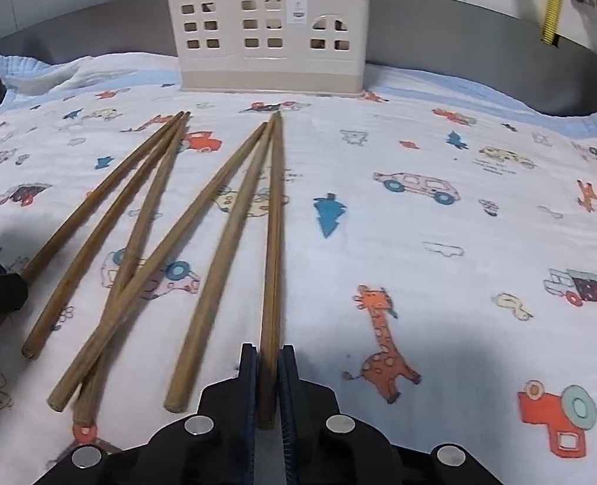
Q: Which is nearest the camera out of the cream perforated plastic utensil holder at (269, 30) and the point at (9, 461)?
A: The point at (9, 461)
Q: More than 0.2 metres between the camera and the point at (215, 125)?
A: Yes
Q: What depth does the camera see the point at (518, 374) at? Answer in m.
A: 0.124 metres
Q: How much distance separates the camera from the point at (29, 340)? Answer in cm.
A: 12.4 centimetres
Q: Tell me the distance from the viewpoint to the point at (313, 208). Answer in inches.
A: 7.7 inches
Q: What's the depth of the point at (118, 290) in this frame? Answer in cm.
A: 14.8 centimetres
